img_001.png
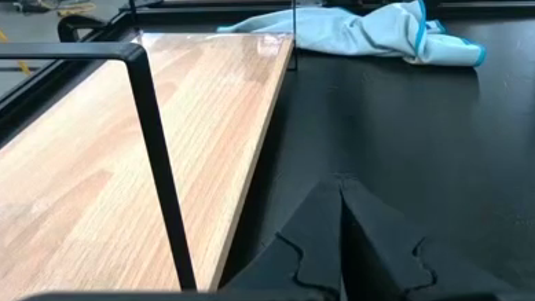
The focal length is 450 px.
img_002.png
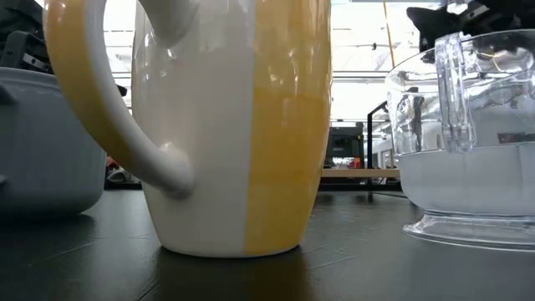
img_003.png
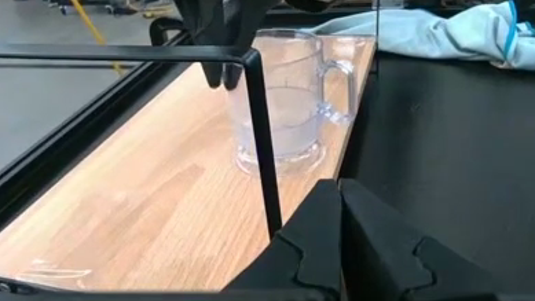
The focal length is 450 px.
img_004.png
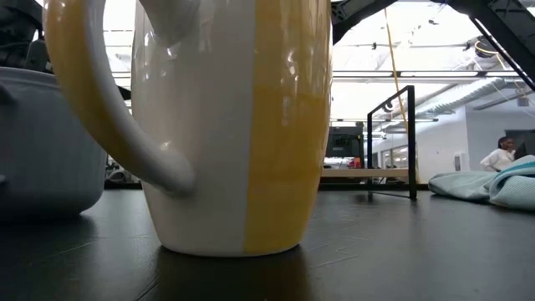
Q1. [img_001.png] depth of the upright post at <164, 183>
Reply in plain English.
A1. I'd estimate 15.8 cm.

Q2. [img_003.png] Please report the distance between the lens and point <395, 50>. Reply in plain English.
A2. It's about 57.9 cm away.

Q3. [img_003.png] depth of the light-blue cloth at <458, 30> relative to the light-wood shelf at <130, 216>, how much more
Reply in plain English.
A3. By about 24.8 cm.

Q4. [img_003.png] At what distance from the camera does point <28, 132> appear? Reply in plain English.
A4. Approximately 242.5 cm.

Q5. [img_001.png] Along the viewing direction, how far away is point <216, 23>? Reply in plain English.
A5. Approximately 74.1 cm.

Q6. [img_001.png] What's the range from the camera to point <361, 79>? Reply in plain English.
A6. About 51.7 cm.

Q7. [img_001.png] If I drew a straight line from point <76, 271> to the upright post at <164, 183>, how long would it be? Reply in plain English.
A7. Approximately 12.2 cm.

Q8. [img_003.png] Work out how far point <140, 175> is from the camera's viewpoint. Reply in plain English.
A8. 33.9 cm from the camera.

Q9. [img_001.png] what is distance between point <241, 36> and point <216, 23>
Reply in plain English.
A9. It comes to 21.2 cm.

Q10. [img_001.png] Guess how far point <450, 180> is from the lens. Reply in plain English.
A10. About 35.0 cm.

